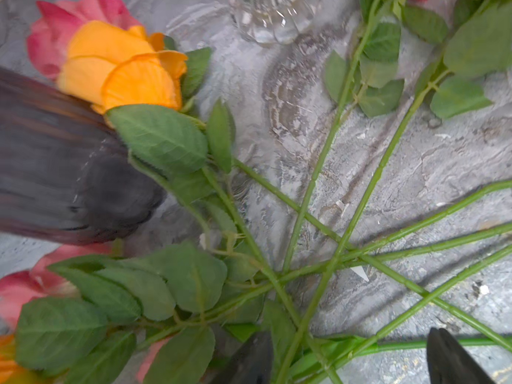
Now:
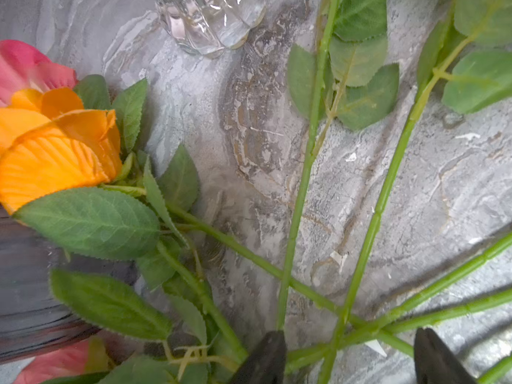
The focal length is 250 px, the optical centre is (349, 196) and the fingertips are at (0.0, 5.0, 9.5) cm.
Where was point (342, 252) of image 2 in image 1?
[345, 201]
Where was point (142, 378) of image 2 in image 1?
[173, 265]
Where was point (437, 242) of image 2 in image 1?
[415, 202]
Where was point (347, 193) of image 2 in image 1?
[355, 160]
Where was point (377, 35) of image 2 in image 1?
[391, 59]
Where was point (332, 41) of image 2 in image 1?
[362, 55]
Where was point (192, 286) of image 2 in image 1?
[226, 203]
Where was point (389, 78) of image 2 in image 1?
[396, 88]
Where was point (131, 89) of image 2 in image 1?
[195, 52]
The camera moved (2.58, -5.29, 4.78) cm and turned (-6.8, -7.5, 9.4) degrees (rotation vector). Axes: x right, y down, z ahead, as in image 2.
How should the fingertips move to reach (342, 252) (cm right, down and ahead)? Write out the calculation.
Match in image 1: (345, 201)
Lens distortion: small
With the camera's turn undone = (345, 201) rotated by (6.8, 7.5, -9.4) degrees = (376, 169)
Disparity in y = 169 − 252 = -83 px
Pixels from centre = 169 − 196 = -27 px
Depth = (focal length × move down − pixels from centre × move ahead) / disparity = (250 × (-5.29) − (-27) × 4.78) / (-83) = (-1322.5 − (-129.06)) / (-83) = -1193.44 / (-83) = 14.4 cm
Right of the camera ≈ -0.4 cm
Down from the camera ≈ 3.0 cm
Offset = (right, down, depth) − fingertips = (-0.4, 3.0, 14.4) − (0.0, 5.0, 9.5) = (-0.4, -2.0, 4.9) cm
Between the fingers? no
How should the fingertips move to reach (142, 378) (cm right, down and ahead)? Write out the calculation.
Match in image 1: (173, 265)
Lens distortion: small
With the camera's turn undone = (173, 265) rotated by (6.8, 7.5, -9.4) degrees = (232, 252)
Disparity in y = 252 − 378 = -126 px
Pixels from centre = 252 − 196 = 56 px
Depth = (focal length × move down − pixels from centre × move ahead) / disparity = (250 × (-5.29) − 56 × 4.78) / (-126) = (-1322.5 − 267.68) / (-126) = -1590.18 / (-126) = 12.6 cm
Right of the camera ≈ -10.5 cm
Down from the camera ≈ 8.6 cm
Offset = (right, down, depth) − fingertips = (-10.5, 8.6, 12.6) − (0.0, 5.0, 9.5) = (-10.5, 3.6, 3.1) cm
Between the fingers? no
